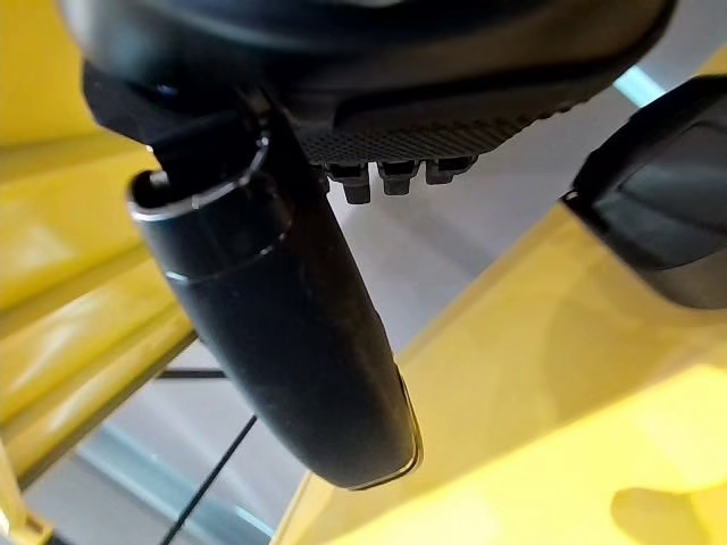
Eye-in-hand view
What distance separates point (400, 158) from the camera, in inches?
3in
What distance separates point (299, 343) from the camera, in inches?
3in
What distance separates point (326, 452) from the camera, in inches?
4in
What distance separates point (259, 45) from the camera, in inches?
2in
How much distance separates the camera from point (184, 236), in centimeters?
6cm
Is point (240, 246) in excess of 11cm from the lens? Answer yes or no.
no
